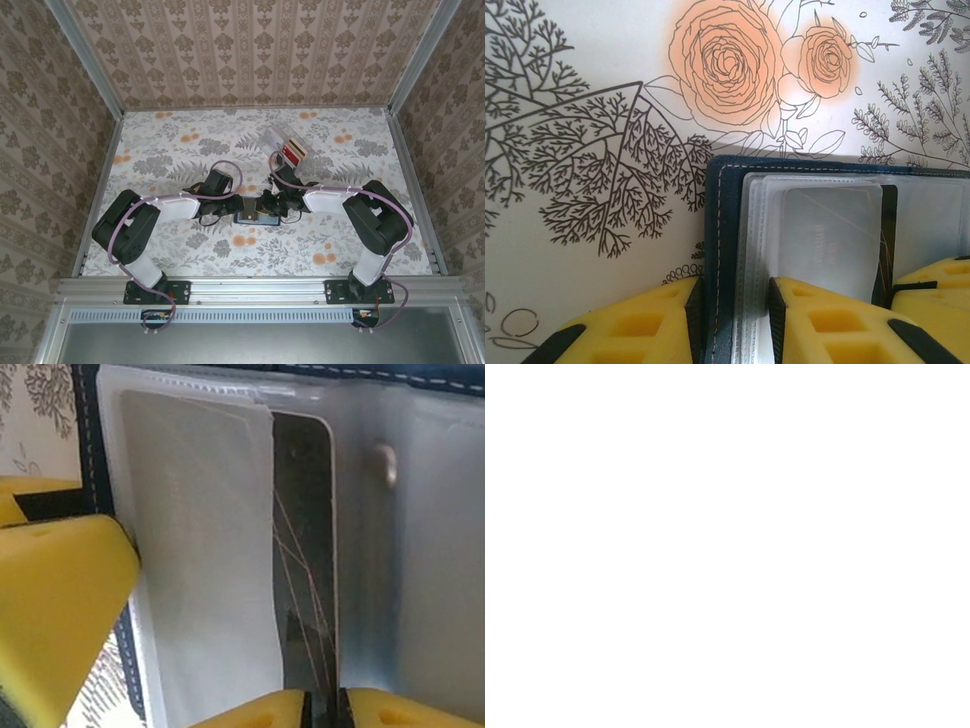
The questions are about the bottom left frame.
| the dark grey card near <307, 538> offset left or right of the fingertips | left: 0.3 cm |
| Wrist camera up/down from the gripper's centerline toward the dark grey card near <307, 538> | up |
